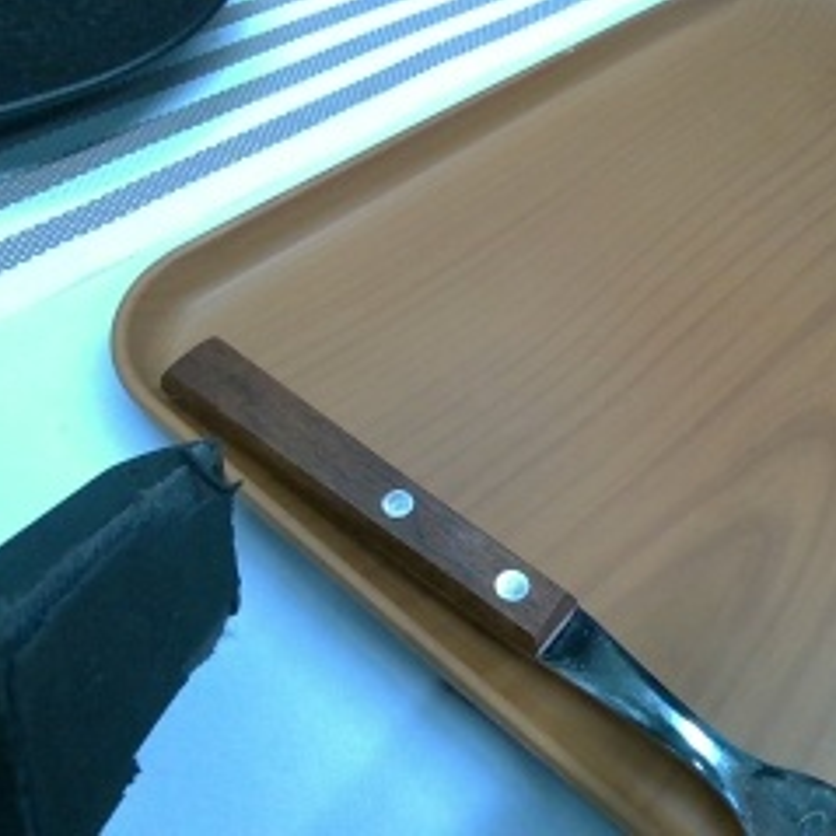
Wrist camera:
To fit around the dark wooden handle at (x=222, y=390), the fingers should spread 1.4 cm.
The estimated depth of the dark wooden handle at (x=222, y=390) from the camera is 15.6 cm.
